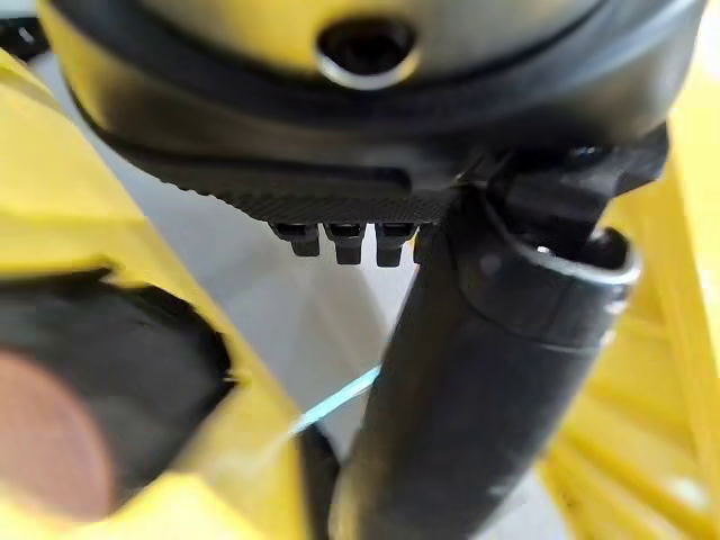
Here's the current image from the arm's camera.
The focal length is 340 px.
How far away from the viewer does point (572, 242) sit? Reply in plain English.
In this image, the depth of point (572, 242) is roughly 6.4 cm.

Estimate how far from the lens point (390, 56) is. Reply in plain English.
The camera's distance to point (390, 56) comes out to 4.6 cm.

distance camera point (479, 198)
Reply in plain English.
Seen from the camera, point (479, 198) lies at a depth of 6.4 cm.

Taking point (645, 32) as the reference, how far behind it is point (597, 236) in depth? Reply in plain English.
The camera's distance to point (597, 236) is greater than its distance to point (645, 32) by 2.4 cm.

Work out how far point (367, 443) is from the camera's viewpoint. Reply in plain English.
The camera sees point (367, 443) at a depth of 9.3 cm.

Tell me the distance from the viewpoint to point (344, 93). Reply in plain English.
Measured from the camera, point (344, 93) is 5.0 cm away.

